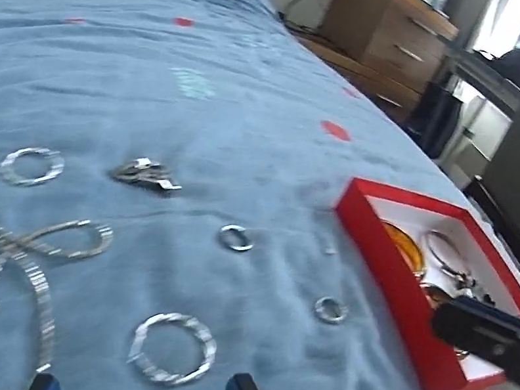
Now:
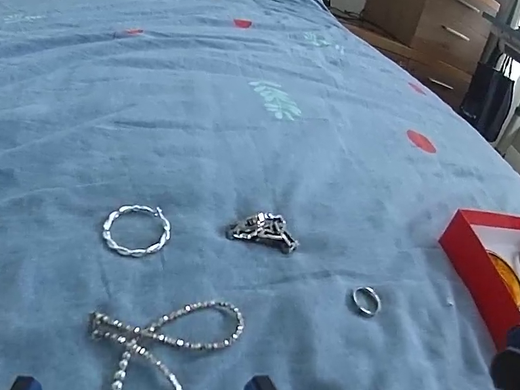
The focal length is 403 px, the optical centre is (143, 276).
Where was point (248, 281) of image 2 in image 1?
[122, 212]
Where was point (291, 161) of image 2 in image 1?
[190, 128]
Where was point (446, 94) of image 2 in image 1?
[391, 110]
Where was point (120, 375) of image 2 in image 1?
out of view
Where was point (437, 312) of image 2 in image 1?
[316, 259]
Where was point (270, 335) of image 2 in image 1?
[134, 252]
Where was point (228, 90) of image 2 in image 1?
[147, 72]
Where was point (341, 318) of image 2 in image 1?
[206, 249]
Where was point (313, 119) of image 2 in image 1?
[224, 101]
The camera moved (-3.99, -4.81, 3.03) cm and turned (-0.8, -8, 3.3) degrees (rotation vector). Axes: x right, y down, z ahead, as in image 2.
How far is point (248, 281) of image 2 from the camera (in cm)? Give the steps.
Same point in image 1: (122, 212)
Lens distortion: small
With the camera's turn undone = (122, 212) rotated by (0.8, 8, -3.3) degrees = (175, 206)
Shift in y = 206 − 281 = -75 px
Pixels from centre = 206 − 276 = -70 px
Depth = (focal length × move down − pixels from centre × move ahead) / shift = (403 × (-4.81) − (-70) × 3.03) / (-75) = (-1938.43 − (-212.1)) / (-75) = -1726.33 / (-75) = 23.0 cm
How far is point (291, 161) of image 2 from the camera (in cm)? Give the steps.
Same point in image 1: (190, 128)
Lens distortion: too large to triangulate
Depth by eye ≈ 30.6 cm
